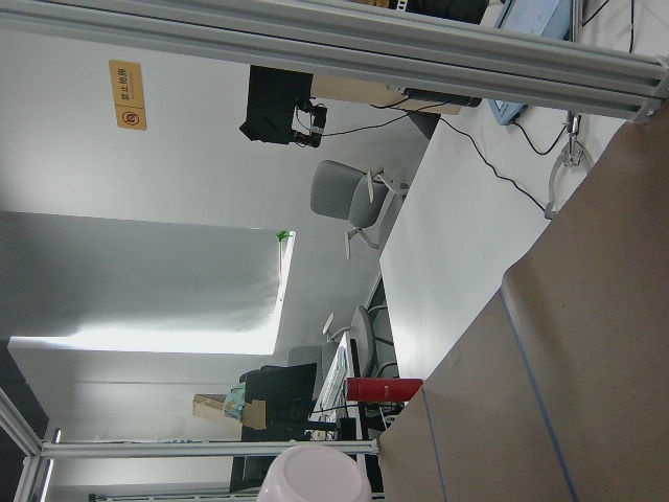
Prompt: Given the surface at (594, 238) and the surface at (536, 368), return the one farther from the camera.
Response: the surface at (536, 368)

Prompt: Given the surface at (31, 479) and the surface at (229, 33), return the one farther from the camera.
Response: the surface at (31, 479)

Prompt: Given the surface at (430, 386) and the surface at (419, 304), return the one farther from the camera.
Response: the surface at (419, 304)

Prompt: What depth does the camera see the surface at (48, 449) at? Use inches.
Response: roughly 49.0 inches

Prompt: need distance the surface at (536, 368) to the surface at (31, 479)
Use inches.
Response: roughly 47.9 inches

